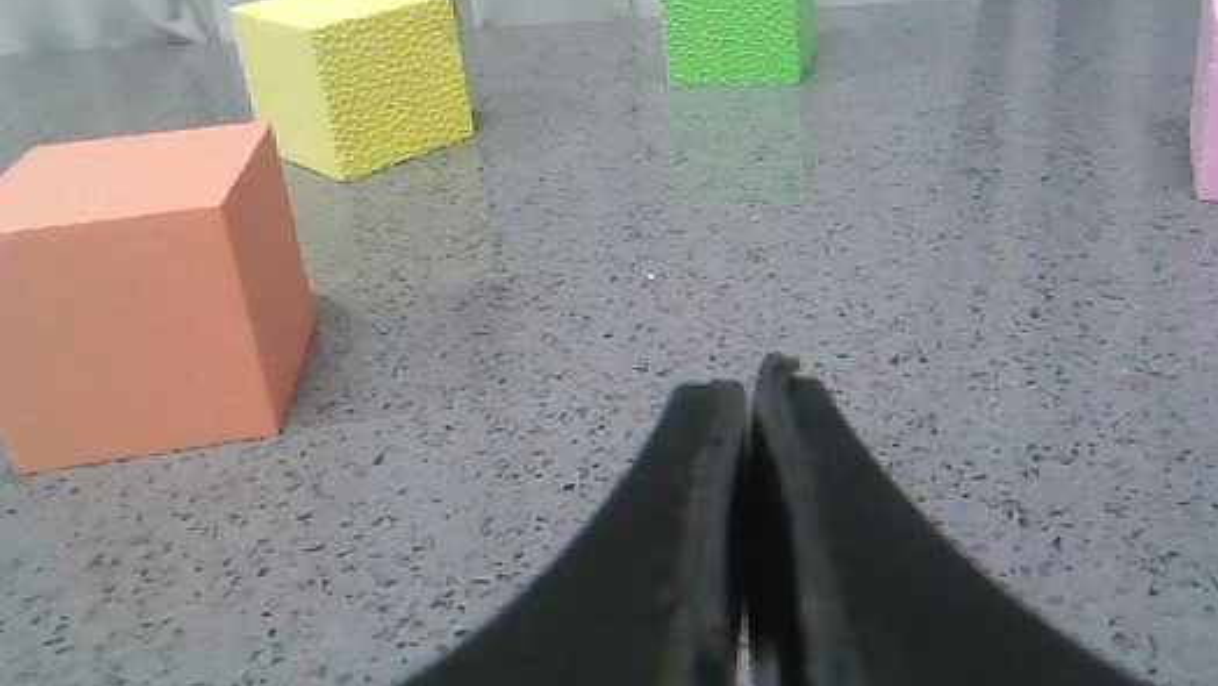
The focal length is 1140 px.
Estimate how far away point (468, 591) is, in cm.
22.5
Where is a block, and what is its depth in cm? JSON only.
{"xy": [156, 305], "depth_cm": 26.1}
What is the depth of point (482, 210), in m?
0.40
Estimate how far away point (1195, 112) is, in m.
0.39
